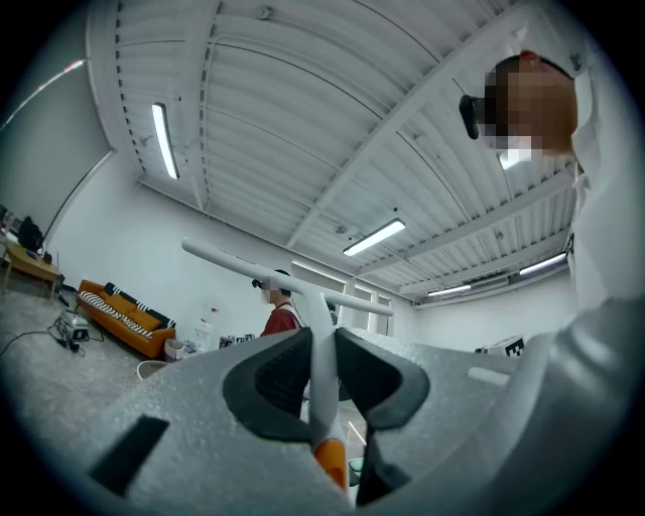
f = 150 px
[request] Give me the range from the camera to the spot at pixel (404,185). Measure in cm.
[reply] Roughly 162.2 cm.
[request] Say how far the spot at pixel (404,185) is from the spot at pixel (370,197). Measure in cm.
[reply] 45.8 cm
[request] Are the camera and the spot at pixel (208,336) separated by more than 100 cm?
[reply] Yes.
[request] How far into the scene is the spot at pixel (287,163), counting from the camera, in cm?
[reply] The spot at pixel (287,163) sits about 167.8 cm away.
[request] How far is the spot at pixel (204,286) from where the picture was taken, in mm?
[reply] I'd say 2266 mm.
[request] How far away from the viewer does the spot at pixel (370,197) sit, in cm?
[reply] That's 189.7 cm.
